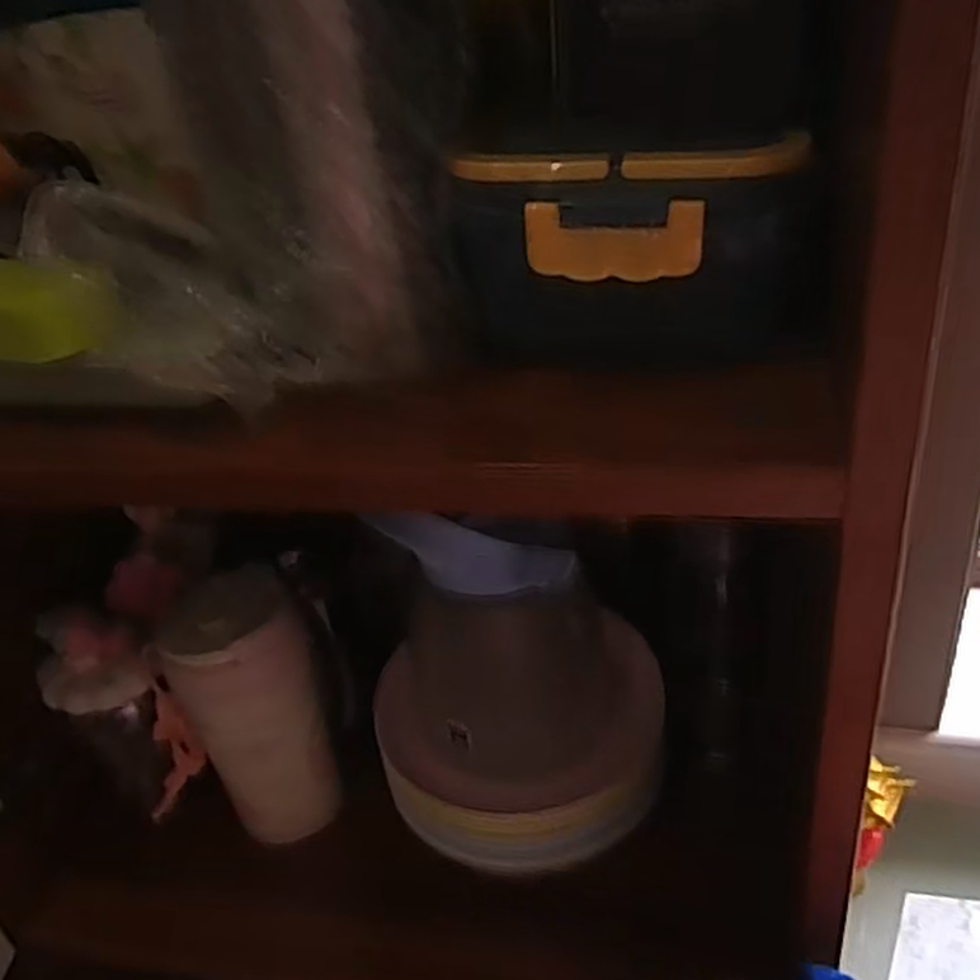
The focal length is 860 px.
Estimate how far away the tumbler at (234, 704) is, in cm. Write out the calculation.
Edges: (198, 584), (332, 822)
True size ~ 17.4 cm
Size in the image = sqrt((332 - 198)**2 + (822 - 584)**2) = 273 px
Distance = focal length * true size / size in the image = 860 * 17.4 / 273 = 54.8 cm
